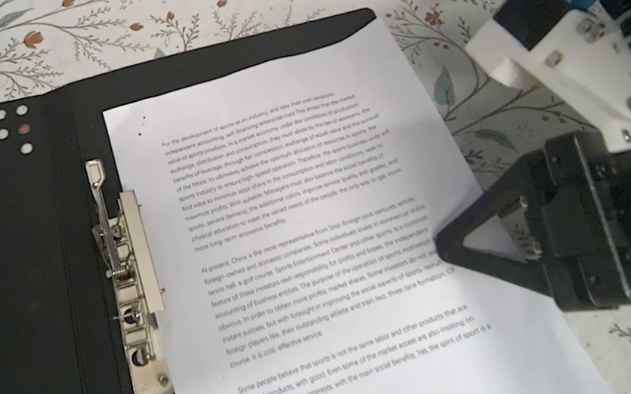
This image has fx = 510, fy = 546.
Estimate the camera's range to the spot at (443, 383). Its depth is about 12.2 inches.
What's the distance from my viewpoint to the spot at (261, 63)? 14.3 inches.
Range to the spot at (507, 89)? The depth is 15.6 inches.
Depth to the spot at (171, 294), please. I'd estimate 11.6 inches.
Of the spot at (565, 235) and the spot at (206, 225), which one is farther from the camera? The spot at (206, 225) is deeper.
